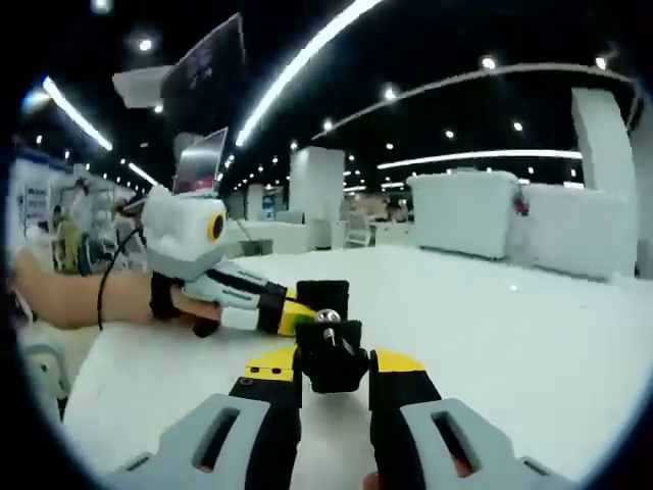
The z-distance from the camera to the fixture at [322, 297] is 8 inches.
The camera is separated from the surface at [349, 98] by 122 inches.
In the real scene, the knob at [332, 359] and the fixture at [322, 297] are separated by 4 inches, point to point.
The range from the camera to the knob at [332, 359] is 4 inches.
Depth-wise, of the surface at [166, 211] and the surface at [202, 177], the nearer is the surface at [166, 211].
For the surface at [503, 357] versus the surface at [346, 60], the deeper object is the surface at [346, 60].
